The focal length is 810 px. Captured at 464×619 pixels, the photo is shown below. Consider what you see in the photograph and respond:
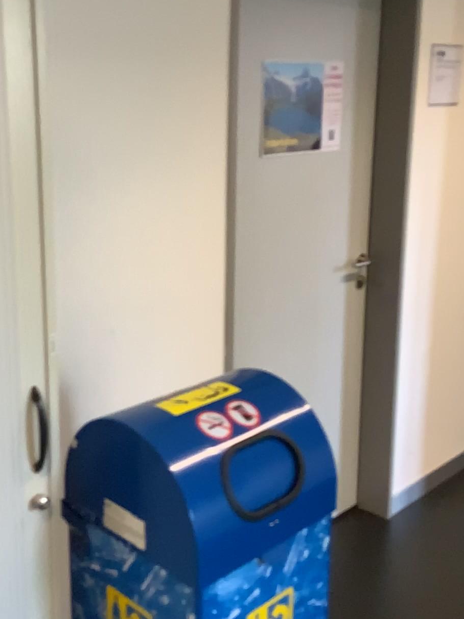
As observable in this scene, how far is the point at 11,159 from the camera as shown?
1.22m

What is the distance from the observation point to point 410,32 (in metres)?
2.81

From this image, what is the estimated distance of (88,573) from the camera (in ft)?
5.18

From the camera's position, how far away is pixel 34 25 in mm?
1652

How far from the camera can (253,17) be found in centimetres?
234

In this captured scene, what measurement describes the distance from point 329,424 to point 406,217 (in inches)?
33.3

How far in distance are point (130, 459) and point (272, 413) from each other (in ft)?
0.95

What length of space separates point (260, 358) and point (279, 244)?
0.39 metres

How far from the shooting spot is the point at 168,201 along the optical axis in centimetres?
208

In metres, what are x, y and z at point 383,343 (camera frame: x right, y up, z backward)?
(0.58, -0.13, -3.16)

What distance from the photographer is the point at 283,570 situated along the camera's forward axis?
154 centimetres

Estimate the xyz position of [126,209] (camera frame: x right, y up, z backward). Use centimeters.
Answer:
(-26, 25, -197)

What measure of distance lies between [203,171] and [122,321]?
18.4 inches

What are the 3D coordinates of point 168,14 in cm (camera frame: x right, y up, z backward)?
(-16, 73, -194)

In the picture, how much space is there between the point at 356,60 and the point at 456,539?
1.79 m

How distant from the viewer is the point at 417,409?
3357 millimetres

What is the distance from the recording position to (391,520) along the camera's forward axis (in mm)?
3247
